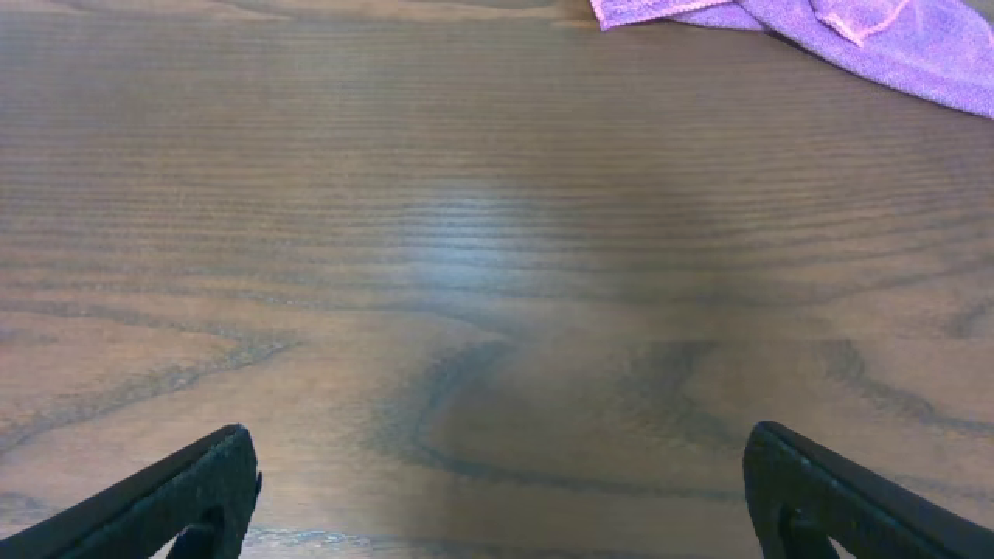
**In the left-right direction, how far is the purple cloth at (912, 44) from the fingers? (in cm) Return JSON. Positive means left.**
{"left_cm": -21.9}

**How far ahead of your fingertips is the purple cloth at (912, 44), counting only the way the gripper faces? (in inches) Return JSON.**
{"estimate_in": 8.6}

